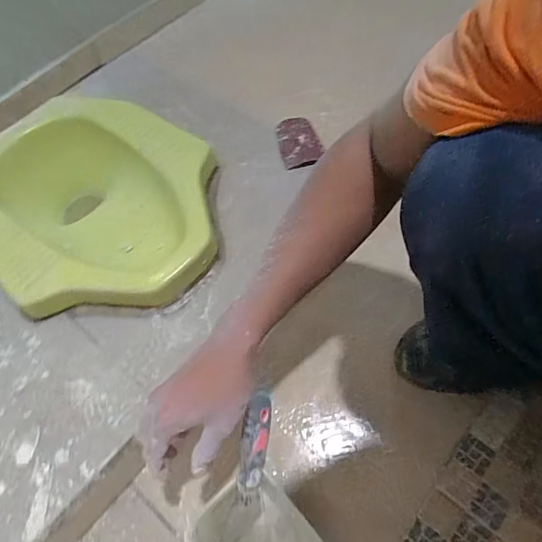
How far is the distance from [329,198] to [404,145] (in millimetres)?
78

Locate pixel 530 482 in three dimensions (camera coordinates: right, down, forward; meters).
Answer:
(0.326, 0.266, 0.560)

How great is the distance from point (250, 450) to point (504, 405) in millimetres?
361

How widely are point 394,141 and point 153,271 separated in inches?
14.94

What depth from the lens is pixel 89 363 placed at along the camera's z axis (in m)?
0.597

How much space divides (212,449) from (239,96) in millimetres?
843

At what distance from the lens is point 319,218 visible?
0.411m

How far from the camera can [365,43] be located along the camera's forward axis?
93.6 cm

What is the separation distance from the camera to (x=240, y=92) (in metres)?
1.022

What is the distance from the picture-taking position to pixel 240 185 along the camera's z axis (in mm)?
732

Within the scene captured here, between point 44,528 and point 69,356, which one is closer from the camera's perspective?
point 44,528

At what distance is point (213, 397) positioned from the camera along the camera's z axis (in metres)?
0.400

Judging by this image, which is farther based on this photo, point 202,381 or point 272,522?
point 272,522

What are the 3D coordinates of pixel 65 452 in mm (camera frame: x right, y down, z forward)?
(-252, 222, 545)

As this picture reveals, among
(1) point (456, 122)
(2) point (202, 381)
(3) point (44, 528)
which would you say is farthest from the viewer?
(3) point (44, 528)

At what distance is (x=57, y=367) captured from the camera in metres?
0.598

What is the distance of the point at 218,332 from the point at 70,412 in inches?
10.99

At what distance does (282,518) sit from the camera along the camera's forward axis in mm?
544

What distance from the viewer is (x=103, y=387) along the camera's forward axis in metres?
0.582

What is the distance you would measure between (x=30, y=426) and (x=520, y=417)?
63.8 centimetres

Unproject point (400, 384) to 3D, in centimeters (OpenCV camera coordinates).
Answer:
(18.3, 16.1, 62.9)

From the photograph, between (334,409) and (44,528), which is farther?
(334,409)

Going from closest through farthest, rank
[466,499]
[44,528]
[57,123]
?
[44,528] < [466,499] < [57,123]
